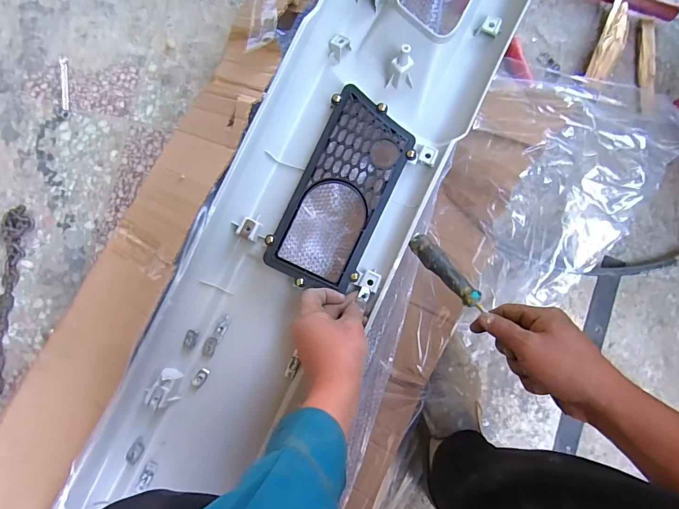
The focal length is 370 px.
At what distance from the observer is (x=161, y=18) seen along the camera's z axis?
671 millimetres

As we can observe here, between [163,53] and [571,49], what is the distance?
0.738 meters

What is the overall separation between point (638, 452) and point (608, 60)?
0.650 m

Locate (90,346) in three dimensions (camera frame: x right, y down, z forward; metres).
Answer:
(-0.313, 0.116, 0.467)

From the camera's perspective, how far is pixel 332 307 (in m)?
0.476

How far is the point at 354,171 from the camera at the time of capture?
0.516 m

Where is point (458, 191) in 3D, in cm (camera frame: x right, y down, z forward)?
(18.2, -9.7, 57.4)

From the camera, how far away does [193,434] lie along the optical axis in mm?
523

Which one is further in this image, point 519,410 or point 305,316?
point 519,410

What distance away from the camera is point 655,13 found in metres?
0.692

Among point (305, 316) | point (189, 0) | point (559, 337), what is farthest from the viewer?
point (189, 0)

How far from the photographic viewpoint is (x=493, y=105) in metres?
0.565

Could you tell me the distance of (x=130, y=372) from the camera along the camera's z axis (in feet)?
1.481

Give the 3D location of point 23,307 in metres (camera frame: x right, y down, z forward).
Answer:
(-0.502, 0.084, 0.590)

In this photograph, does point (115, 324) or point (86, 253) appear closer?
point (115, 324)

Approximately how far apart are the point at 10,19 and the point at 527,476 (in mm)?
1033

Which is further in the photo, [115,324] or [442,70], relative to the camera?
[442,70]

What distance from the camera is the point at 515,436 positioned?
58.5 cm

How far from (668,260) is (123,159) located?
93.7 centimetres

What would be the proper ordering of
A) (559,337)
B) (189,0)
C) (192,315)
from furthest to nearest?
(189,0) → (192,315) → (559,337)

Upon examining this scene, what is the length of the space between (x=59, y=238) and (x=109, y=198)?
102 mm

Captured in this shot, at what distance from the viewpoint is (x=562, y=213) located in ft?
1.799

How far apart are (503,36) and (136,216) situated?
1.836ft
